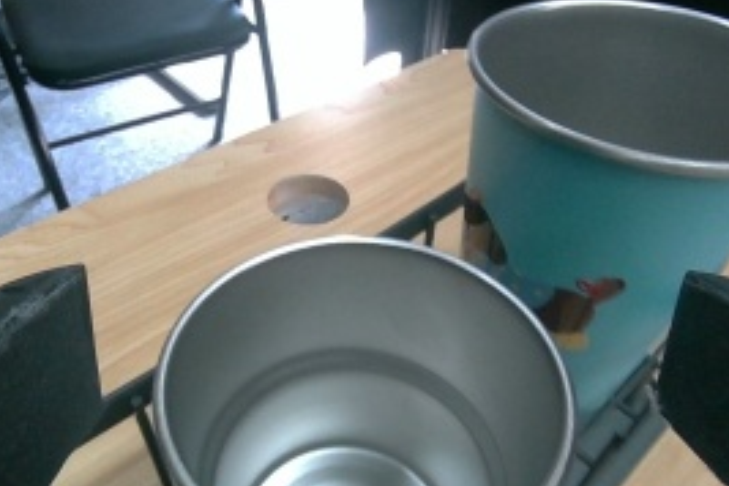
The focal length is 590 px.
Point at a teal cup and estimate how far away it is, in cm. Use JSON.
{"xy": [645, 178], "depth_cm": 11.8}
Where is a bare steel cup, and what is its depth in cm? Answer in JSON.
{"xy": [364, 419], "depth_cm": 16.1}
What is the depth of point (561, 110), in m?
0.19
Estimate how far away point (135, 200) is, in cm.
36.0
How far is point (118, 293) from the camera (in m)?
0.30
